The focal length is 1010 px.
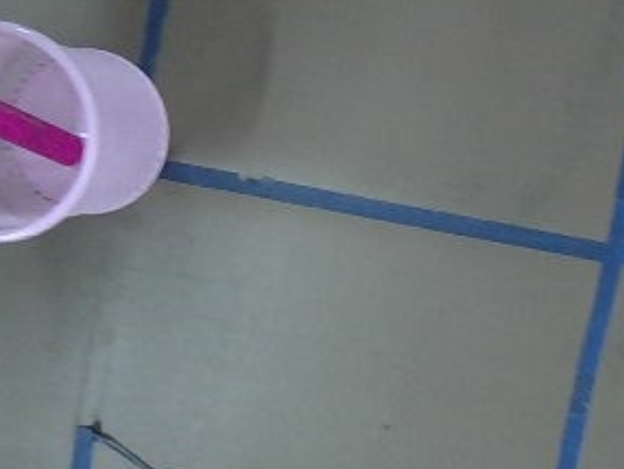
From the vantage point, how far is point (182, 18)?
510 mm

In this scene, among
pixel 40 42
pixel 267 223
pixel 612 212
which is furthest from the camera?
pixel 267 223

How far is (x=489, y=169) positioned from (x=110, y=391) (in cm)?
22.6

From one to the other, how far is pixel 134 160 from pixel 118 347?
11.1 centimetres

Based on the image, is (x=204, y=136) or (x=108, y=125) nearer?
(x=108, y=125)

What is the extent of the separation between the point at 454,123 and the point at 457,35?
0.042 meters

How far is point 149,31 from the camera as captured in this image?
51.4cm

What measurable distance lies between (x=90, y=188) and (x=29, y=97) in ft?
0.339

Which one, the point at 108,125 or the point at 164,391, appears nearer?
the point at 108,125

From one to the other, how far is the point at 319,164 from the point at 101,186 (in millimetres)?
109

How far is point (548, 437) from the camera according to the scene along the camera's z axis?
50.3 cm

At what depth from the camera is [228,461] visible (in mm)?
534

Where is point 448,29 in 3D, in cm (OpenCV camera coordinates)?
(6.6, -10.0, 48.8)

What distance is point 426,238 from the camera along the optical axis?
1.647ft

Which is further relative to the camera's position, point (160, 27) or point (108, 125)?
point (160, 27)

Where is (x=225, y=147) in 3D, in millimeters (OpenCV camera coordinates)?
(-42, -43, 514)

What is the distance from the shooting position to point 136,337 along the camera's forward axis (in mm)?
534

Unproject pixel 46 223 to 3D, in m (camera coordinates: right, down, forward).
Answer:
(-0.107, -0.004, 0.430)

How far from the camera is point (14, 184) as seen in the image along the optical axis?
0.506 metres

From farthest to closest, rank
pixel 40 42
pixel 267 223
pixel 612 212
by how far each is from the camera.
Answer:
pixel 267 223
pixel 612 212
pixel 40 42

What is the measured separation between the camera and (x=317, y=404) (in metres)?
0.522

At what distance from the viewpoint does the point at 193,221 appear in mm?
522

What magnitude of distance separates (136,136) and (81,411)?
0.157 m
